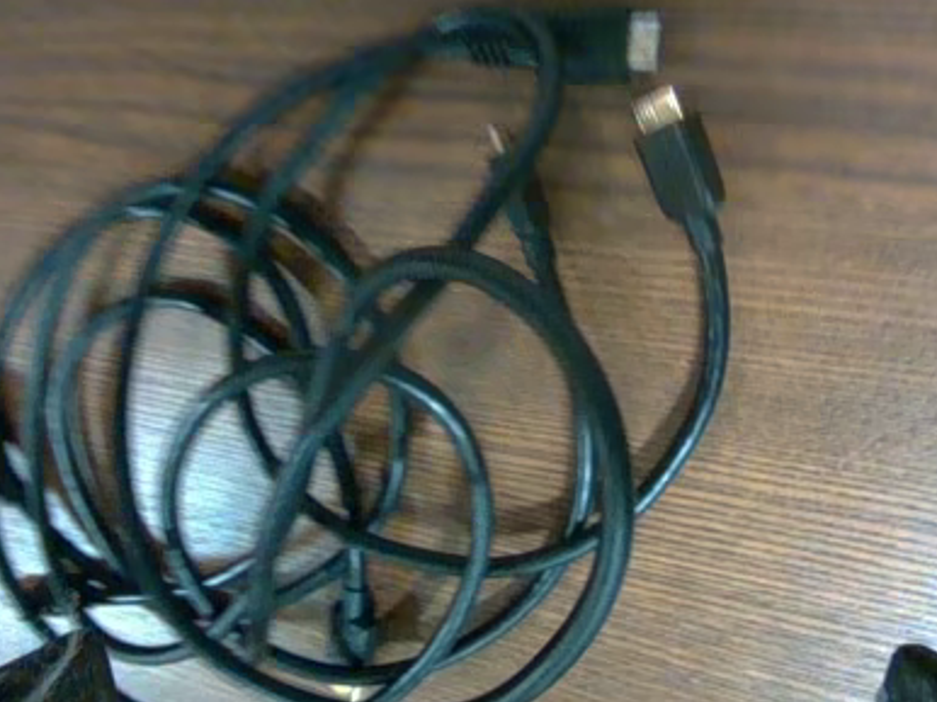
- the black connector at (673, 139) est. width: 14 mm
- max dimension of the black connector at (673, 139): 31 mm
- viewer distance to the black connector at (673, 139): 172 mm
